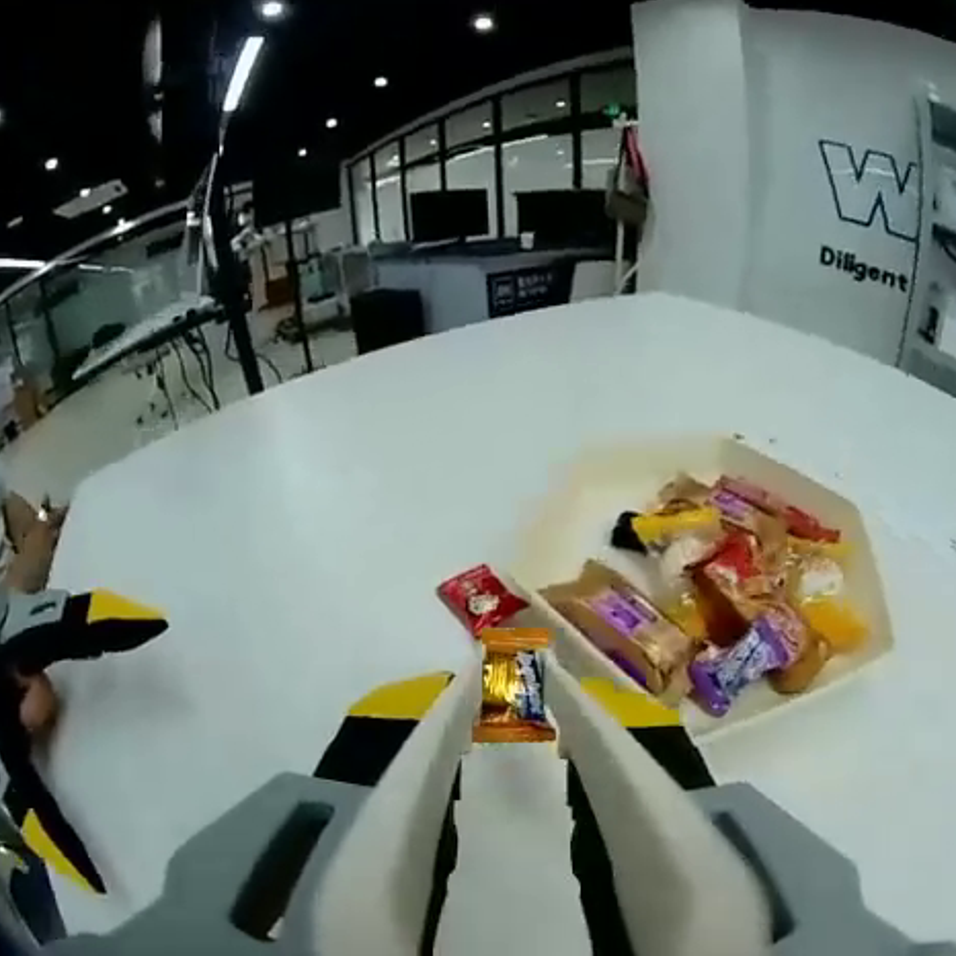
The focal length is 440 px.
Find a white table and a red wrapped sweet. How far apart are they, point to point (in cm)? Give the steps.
White table: pixel (298, 505), depth: about 29.9 cm
Red wrapped sweet: pixel (483, 595), depth: about 21.0 cm
Difference across the image: about 14.9 cm
Depth difference = 29.9 - 21.0 = 8.9 cm
Distance = sqrt(difference across the image^2 + depth difference^2) = sqrt(14.9^2 + 8.9^2) = 17.4 cm
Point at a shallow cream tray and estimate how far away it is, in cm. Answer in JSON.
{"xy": [866, 587], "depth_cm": 16.8}
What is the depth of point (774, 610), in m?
0.17
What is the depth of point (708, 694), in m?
0.15
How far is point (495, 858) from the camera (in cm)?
11.6
